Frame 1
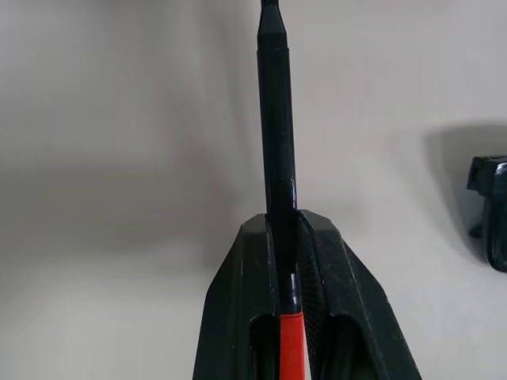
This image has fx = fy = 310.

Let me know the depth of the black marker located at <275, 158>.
Approx. 94 mm.
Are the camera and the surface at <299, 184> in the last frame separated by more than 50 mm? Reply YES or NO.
YES.
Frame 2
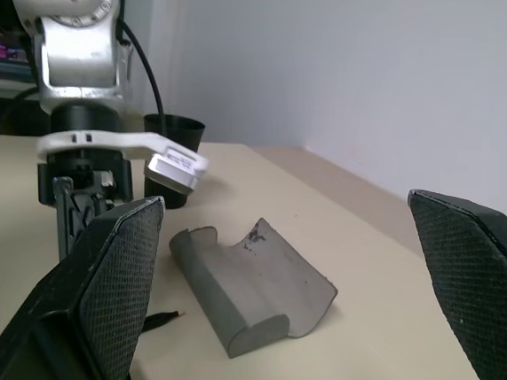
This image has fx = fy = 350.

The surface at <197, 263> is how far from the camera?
Approx. 326 mm.
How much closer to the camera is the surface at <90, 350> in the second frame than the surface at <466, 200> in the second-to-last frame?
72 mm.
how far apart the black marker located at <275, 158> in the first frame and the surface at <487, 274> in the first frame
Approx. 114 mm.
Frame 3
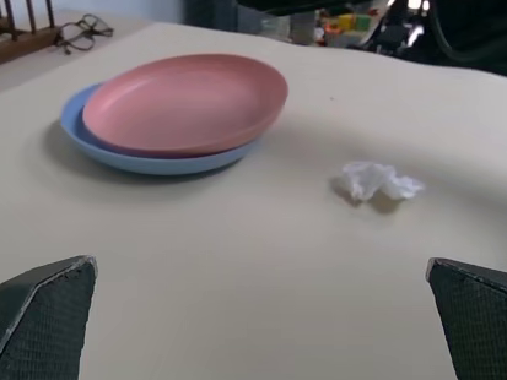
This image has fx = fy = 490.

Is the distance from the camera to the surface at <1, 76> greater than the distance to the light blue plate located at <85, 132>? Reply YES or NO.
YES.
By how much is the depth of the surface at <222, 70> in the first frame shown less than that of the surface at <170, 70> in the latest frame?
425 mm.
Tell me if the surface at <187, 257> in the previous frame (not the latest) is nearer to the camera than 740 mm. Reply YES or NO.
YES.
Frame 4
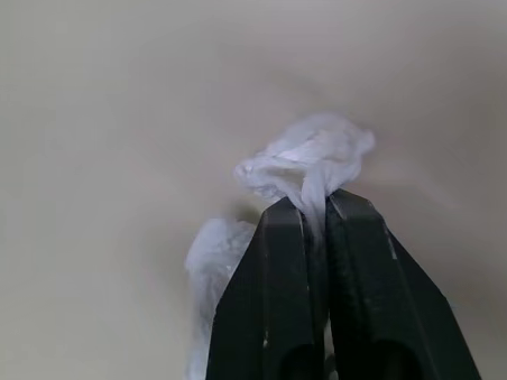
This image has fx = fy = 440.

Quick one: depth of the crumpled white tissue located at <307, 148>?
Approx. 101 mm.
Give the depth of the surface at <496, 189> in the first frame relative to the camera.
Approx. 118 mm.
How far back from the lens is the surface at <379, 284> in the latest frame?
Approx. 63 mm.
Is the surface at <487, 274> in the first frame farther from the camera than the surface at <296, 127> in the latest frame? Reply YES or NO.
YES.
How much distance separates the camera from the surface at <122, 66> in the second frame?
Approx. 263 mm.
